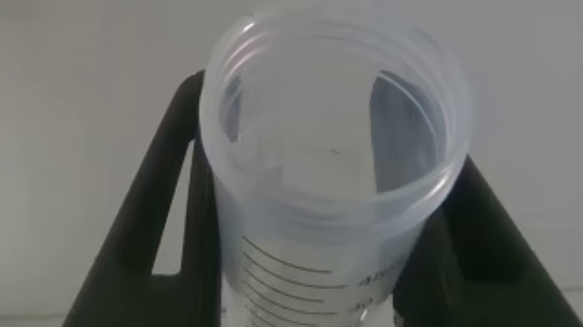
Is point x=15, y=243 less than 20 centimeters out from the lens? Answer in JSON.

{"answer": false}

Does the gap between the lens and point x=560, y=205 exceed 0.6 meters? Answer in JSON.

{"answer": false}

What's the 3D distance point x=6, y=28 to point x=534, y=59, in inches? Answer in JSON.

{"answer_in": 10}

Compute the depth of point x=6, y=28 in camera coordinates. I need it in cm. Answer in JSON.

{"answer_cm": 26}

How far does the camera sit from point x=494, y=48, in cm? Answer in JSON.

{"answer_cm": 28}

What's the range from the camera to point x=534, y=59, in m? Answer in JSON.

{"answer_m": 0.28}

